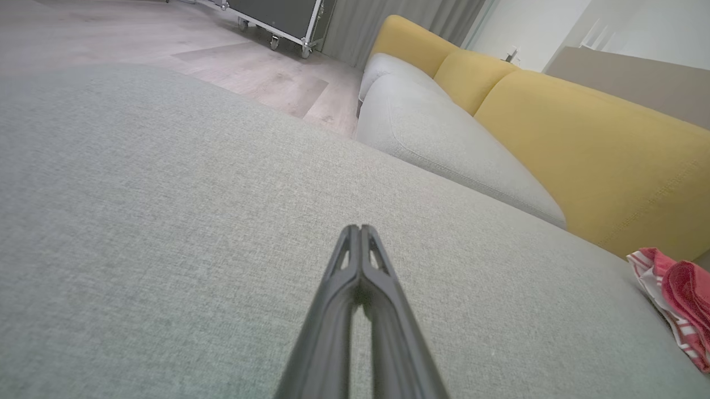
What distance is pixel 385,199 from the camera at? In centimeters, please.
28.2 centimeters or so.
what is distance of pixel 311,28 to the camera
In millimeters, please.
About 2273 millimeters.
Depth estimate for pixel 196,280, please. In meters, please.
About 0.143 meters from the camera.
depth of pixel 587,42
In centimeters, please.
Roughly 153.2 centimeters from the viewpoint.
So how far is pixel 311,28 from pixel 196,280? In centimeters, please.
I get 258.0 centimeters.
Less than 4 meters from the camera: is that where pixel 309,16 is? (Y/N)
Y
